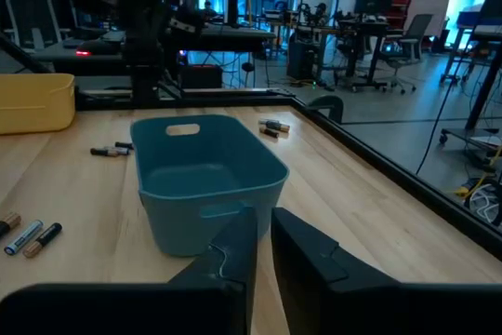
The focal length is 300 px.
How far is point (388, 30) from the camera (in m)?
4.253
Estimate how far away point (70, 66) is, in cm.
90.4
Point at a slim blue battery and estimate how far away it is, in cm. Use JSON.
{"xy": [35, 226], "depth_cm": 31.4}
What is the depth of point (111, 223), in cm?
33.6
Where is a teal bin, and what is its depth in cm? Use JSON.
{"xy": [210, 172], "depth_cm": 43.7}
